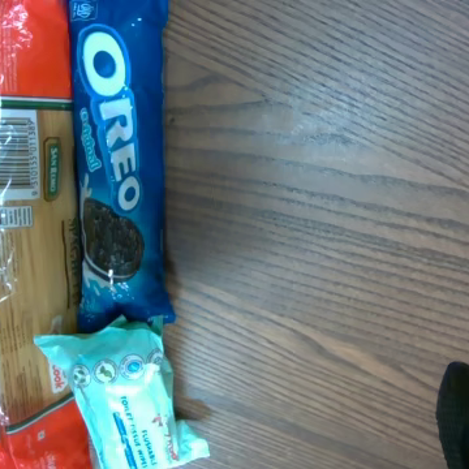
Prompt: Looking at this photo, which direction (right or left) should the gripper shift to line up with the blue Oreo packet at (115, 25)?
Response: left

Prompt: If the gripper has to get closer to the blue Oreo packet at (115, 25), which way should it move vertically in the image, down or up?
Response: up

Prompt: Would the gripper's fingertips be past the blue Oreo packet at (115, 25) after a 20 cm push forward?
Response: yes

